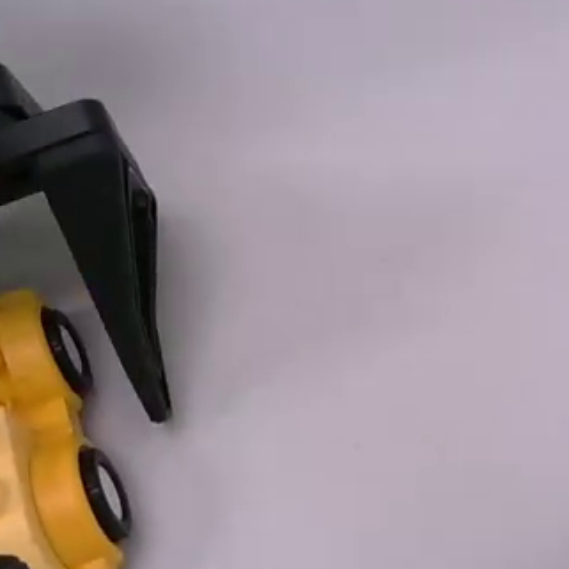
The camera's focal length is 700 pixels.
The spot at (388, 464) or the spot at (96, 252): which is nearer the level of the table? The spot at (388, 464)
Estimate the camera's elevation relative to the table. 20.3 cm
